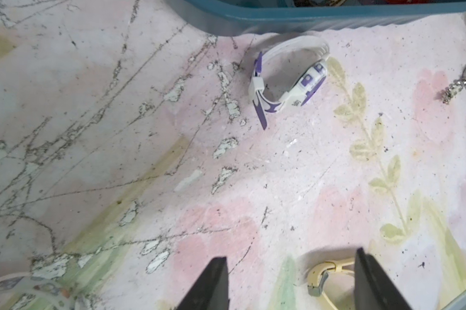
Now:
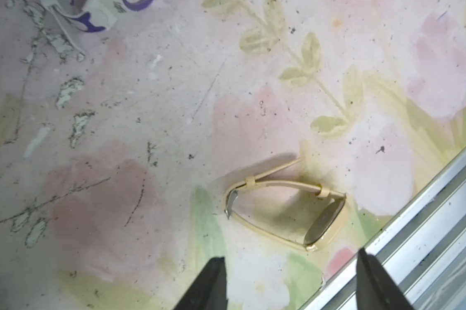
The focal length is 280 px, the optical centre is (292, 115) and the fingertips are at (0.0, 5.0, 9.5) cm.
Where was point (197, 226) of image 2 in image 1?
[279, 292]
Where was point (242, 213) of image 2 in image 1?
[323, 292]
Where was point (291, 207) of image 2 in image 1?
[351, 296]
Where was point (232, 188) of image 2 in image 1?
[324, 268]
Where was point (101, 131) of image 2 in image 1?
[236, 187]
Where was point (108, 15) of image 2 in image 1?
[284, 104]
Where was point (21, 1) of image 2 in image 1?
[219, 67]
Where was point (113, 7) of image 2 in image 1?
[292, 102]
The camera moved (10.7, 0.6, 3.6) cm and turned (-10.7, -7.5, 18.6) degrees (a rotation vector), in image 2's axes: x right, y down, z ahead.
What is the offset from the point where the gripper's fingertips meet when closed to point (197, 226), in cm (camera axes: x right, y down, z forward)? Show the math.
Match in image 1: (279, 292)
Lens distortion: small
With the camera's turn undone = (279, 292) rotated by (10.7, 7.5, -18.6) degrees = (360, 218)
Parallax in x = 360 - 197 = 163 px
Pixels from centre = 360 - 292 = 68 px
Depth = (focal length * move right - pixels from centre * move ahead) / parallax = (280 * 10.7 - 68 * 3.6) / 163 = (2996 - 244.8) / 163 = 2751.2 / 163 = 16.9 cm
Right of the camera: about -5.7 cm
Down from the camera: about 6.3 cm
Offset = (right, down, depth) - fingertips = (-5.7, 6.3, 16.9) - (0.0, 5.0, 9.5) = (-5.7, 1.3, 7.4) cm
Between the fingers? no
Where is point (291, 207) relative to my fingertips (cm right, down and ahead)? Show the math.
Match in image 1: (351, 296)
Lens distortion: small
With the camera's turn undone = (351, 296) rotated by (10.7, 7.5, -18.6) degrees = (428, 205)
Parallax in x = 428 - 291 = 137 px
Pixels from centre = 428 - 292 = 136 px
Depth = (focal length * move right - pixels from centre * move ahead) / parallax = (280 * 10.7 - 136 * 3.6) / 137 = (2996 - 489.6) / 137 = 2506.4 / 137 = 18.3 cm
Right of the camera: about 0.0 cm
Down from the camera: about 5.6 cm
Offset = (right, down, depth) - fingertips = (0.0, 5.6, 18.3) - (0.0, 5.0, 9.5) = (0.0, 0.6, 8.8) cm
Between the fingers? no
